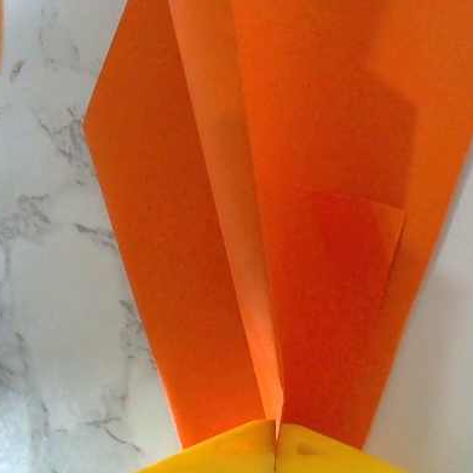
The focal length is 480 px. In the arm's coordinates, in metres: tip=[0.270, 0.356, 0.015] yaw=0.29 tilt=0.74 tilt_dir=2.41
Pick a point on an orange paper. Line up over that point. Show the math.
Orange paper: pixel (282, 122)
Going straight down, the gripper lands at: (283, 446)
Error right in the image ≈ 0.001 m
Error up in the image ≈ 0.067 m
Image right, in the arm's axes = (cos(yaw), sin(yaw)) = (cos(0.29), sin(0.29)) = (0.958, 0.286)
Image up, in the arm's axes = (-sin(yaw), cos(yaw)) = (-0.286, 0.958)
Move = error right × image right + error up × image up = 0.001 × (0.958, 0.286) + 0.067 × (-0.286, 0.958) = (-0.018, 0.064) m
Goal = tip + move = (0.270, 0.356) + (-0.018, 0.064) = (0.252, 0.420) m
Length of the move = √((-0.018)² + 0.064²) = 0.066 m
Lined up to begin with (within 0.02 m)? 0.066 ≥ 0.02, so no
